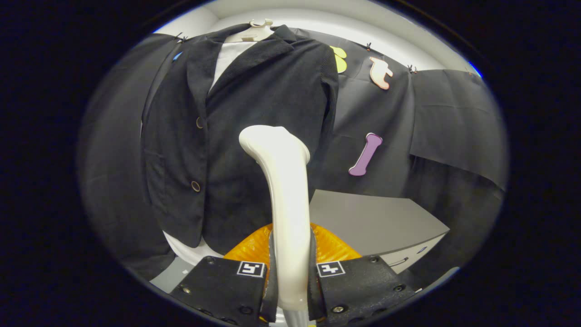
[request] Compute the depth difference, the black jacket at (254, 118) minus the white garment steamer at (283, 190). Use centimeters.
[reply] 10.6 centimeters.
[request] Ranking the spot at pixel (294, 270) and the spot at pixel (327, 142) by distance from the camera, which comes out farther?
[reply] The spot at pixel (327, 142).
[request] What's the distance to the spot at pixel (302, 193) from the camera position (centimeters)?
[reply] 12.2 centimeters.
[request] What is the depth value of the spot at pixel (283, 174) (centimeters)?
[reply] 12.5 centimeters.
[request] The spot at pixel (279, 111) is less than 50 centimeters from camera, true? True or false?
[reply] True.
